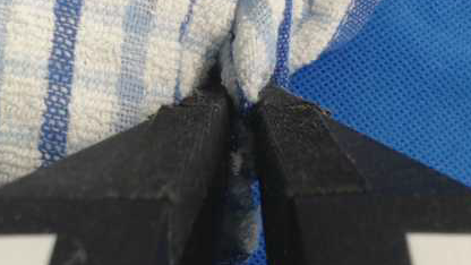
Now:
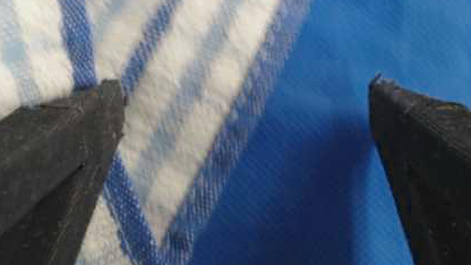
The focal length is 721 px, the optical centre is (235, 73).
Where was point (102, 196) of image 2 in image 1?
moved
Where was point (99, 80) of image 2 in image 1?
moved
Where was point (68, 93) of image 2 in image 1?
moved
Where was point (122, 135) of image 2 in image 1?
moved
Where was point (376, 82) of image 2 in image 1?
moved
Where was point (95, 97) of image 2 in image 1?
on the gripper
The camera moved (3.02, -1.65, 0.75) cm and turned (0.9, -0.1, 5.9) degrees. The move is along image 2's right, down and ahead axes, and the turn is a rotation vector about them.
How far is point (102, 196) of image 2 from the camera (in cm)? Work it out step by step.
Same point in image 1: it moved, so can't triangulate
Depth ≈ 16.0 cm
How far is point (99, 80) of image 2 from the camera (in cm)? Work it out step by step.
Same point in image 1: it moved, so can't triangulate
Depth ≈ 15.8 cm
